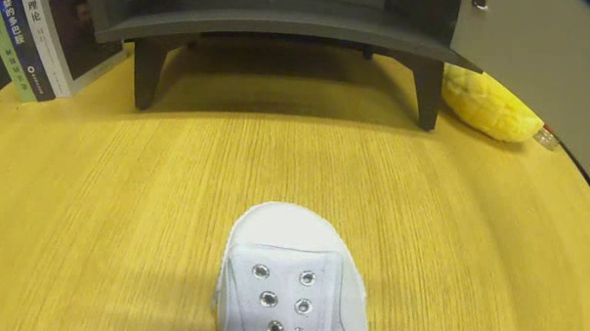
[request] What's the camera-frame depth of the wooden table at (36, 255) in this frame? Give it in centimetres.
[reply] 17.6 centimetres
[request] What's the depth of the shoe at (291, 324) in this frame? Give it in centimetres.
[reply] 13.0 centimetres
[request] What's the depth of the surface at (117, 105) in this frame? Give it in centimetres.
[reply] 34.2 centimetres
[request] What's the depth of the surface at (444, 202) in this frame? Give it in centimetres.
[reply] 26.1 centimetres
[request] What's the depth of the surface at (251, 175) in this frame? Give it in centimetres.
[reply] 25.9 centimetres
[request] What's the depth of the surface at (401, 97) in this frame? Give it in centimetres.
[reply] 41.2 centimetres
